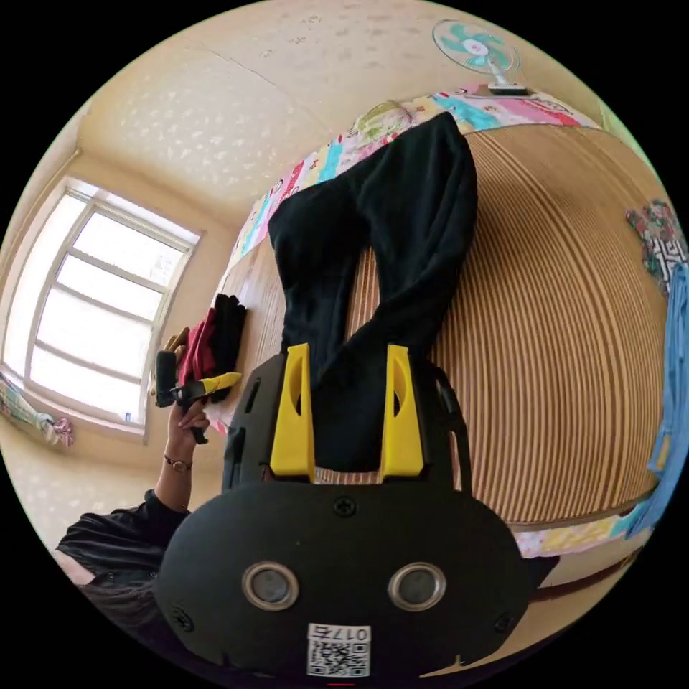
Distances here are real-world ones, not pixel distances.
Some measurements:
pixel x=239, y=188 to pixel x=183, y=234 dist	0.65 meters
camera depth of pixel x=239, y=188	1.17 meters
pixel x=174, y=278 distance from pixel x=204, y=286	0.33 meters
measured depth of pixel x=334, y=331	0.33 meters
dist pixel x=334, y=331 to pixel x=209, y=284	1.69 meters
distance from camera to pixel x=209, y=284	1.43 meters
